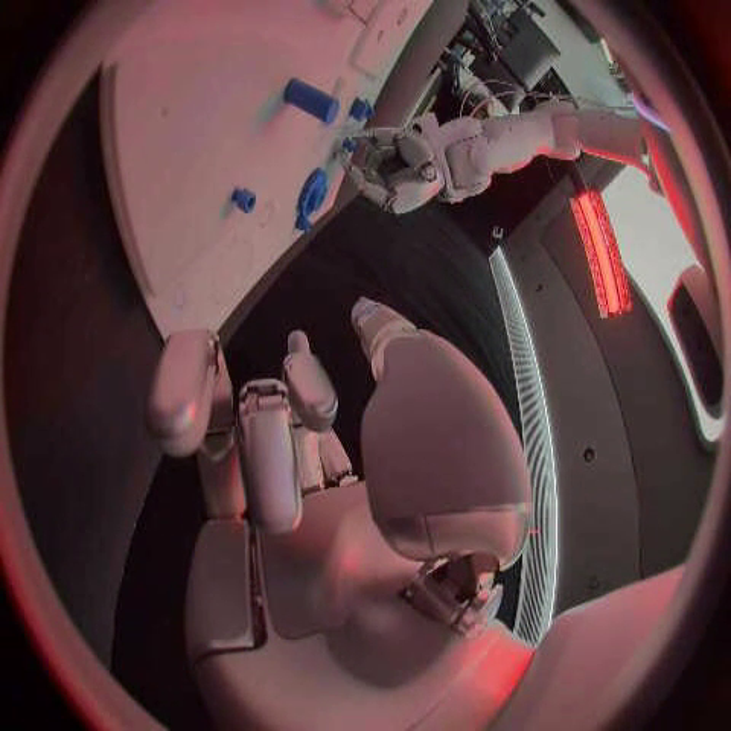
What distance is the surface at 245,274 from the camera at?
213 millimeters
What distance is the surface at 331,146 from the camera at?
225 millimeters
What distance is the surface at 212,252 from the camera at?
131 millimeters
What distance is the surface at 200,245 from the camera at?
112 millimeters
